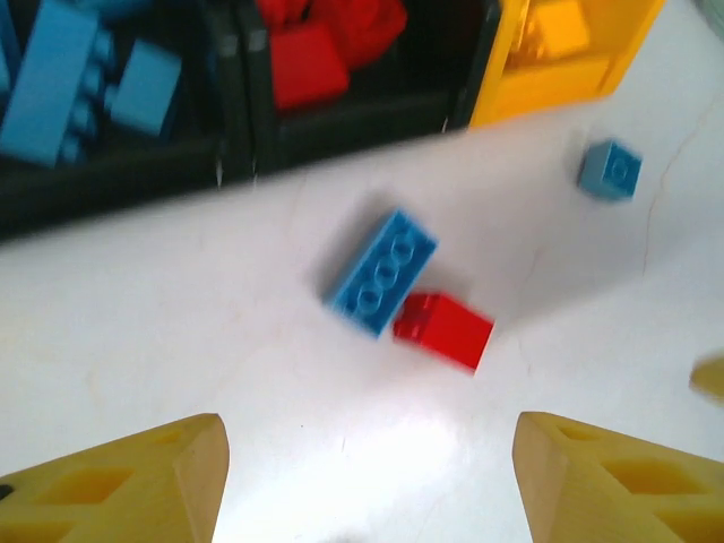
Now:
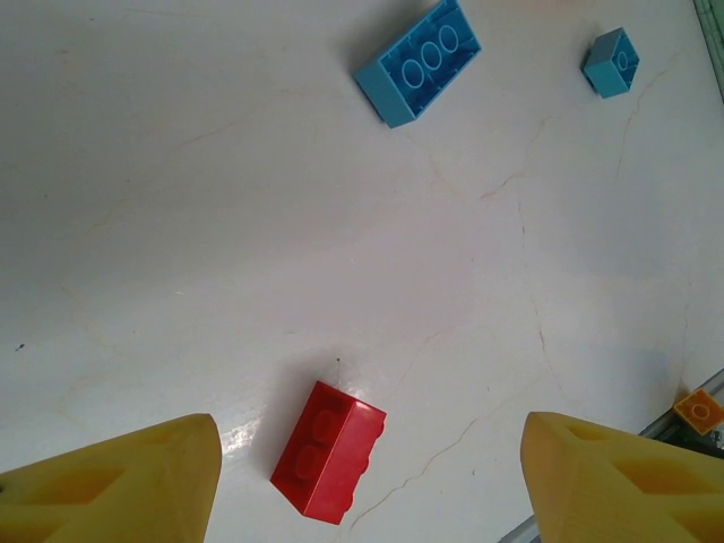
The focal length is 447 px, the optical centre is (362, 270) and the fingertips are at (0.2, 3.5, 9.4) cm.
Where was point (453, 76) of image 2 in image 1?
[412, 279]
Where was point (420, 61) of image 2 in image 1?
[374, 286]
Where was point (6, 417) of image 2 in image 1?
out of view
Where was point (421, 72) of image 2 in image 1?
[377, 295]
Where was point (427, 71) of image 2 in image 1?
[383, 292]
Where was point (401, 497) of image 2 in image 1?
out of view
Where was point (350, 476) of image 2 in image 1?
out of view
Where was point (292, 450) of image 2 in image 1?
out of view
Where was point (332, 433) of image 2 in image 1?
out of view
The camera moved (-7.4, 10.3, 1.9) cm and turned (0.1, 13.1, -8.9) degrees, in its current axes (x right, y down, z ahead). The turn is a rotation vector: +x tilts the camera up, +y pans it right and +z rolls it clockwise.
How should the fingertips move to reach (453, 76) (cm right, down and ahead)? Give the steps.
In image 1: (412, 279)
Lens distortion: small
Without the rotation = (412, 279) rotated by (-0.1, -13.1, 8.9) degrees = (308, 279)
Disparity in y = 279 - 76 = 203 px
Pixels from centre = 279 - 270 = 9 px
Depth = (focal length * move down - pixels from centre * move ahead) / disparity = (447 * 10.3 - 9 * 1.9) / 203 = (4604.1 - 17.1) / 203 = 4587 / 203 = 22.6 cm
Right of the camera = (x - centre x) * depth / focal length = (453 - 362) * 22.6 / 447 = 4.6 cm
Down from the camera = (y - centre y) * depth / focal length = (76 - 270) * 22.6 / 447 = -9.8 cm
Offset = (right, down, depth) - fingertips = (4.6, -9.8, 22.6) - (0.2, 3.5, 9.4) = (4.4, -13.3, 13.2) cm
Between the fingers? no
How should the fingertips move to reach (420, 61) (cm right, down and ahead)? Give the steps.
In image 1: (374, 286)
Lens distortion: small
Without the rotation = (374, 286) rotated by (-0.1, -13.1, 8.9) degrees = (268, 281)
Disparity in y = 281 - 61 = 220 px
Pixels from centre = 281 - 270 = 11 px
Depth = (focal length * move down - pixels from centre * move ahead) / disparity = (447 * 10.3 - 11 * 1.9) / 220 = (4604.1 - 20.9) / 220 = 4583.2 / 220 = 20.8 cm
Right of the camera = (x - centre x) * depth / focal length = (420 - 362) * 20.8 / 447 = 2.7 cm
Down from the camera = (y - centre y) * depth / focal length = (61 - 270) * 20.8 / 447 = -9.7 cm
Offset = (right, down, depth) - fingertips = (2.7, -9.7, 20.8) - (0.2, 3.5, 9.4) = (2.5, -13.2, 11.4) cm
Between the fingers? no
